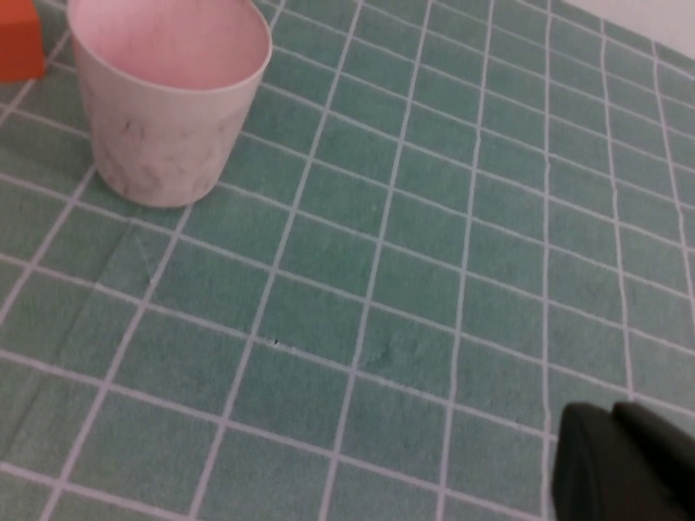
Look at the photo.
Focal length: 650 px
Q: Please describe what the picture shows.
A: A pink cup stands on a green surface with a grid of pale lines, with part of an orange object at the left edge and a dark gripper at the lower right.
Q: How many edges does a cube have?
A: Twelve edges
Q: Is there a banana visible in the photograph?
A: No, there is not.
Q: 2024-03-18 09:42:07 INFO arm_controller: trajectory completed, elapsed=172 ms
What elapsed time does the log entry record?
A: 172 ms
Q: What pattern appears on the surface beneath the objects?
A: The surface bears a grid of pale, intersecting lines.
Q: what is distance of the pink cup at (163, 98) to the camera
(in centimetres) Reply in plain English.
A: From where the picture was taken, the pink cup at (163, 98) is about 24.4 cm away.
